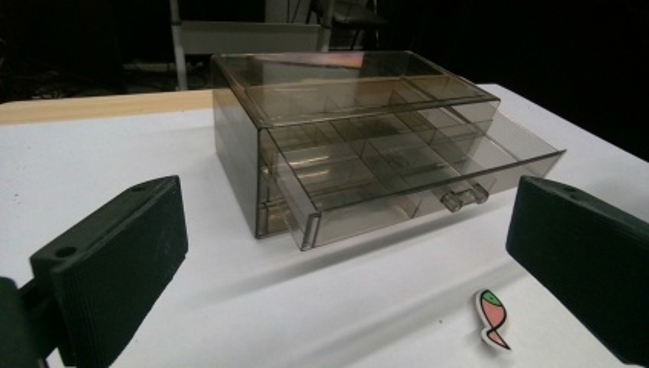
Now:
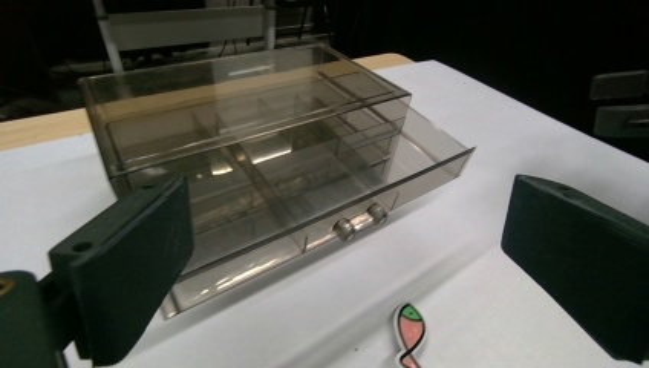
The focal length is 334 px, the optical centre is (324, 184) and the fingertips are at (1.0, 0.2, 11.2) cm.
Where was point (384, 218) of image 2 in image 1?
[484, 199]
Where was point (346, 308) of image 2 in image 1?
[430, 285]
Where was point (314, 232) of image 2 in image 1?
[425, 199]
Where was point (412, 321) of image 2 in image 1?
[494, 305]
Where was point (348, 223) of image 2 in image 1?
[454, 196]
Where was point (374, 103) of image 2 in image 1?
[459, 103]
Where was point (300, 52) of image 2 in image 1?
[387, 56]
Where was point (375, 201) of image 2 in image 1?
[477, 182]
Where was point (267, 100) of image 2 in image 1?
[362, 91]
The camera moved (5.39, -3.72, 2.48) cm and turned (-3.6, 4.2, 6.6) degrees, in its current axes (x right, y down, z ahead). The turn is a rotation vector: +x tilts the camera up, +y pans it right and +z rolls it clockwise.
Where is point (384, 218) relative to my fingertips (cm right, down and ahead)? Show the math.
In image 1: (484, 199)
Lens distortion: small
Without the rotation = (484, 199) rotated by (3.6, -4.2, -6.6) degrees = (454, 161)
Disparity in x = 454 - 384 = 70 px
Pixels from centre = 454 - 324 = 130 px
Depth = (focal length · move right - pixels from centre · move ahead) / disparity = (334 · 5.39 - 130 · 2.48) / 70 = (1800.26 - 322.4) / 70 = 1477.86 / 70 = 21.1 cm
Right of the camera = (x - centre x) · depth / focal length = (384 - 324) · 21.1 / 334 = 3.8 cm
Down from the camera = (y - centre y) · depth / focal length = (218 - 184) · 21.1 / 334 = 2.1 cm
Offset = (right, down, depth) - fingertips = (3.8, 2.1, 21.1) - (1.0, 0.2, 11.2) = (2.8, 1.9, 9.9) cm
Between the fingers? no
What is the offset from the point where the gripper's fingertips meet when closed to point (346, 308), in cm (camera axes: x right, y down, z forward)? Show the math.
In image 1: (430, 285)
Lens distortion: small
Without the rotation = (430, 285) rotated by (3.6, -4.2, -6.6) degrees = (411, 250)
Disparity in x = 411 - 346 = 65 px
Pixels from centre = 411 - 324 = 87 px
Depth = (focal length · move right - pixels from centre · move ahead) / disparity = (334 · 5.39 - 87 · 2.48) / 65 = (1800.26 - 215.76) / 65 = 1584.5 / 65 = 24.4 cm
Right of the camera = (x - centre x) · depth / focal length = (346 - 324) · 24.4 / 334 = 1.6 cm
Down from the camera = (y - centre y) · depth / focal length = (308 - 184) · 24.4 / 334 = 9.1 cm
Offset = (right, down, depth) - fingertips = (1.6, 9.1, 24.4) - (1.0, 0.2, 11.2) = (0.6, 8.9, 13.2) cm
Between the fingers? no
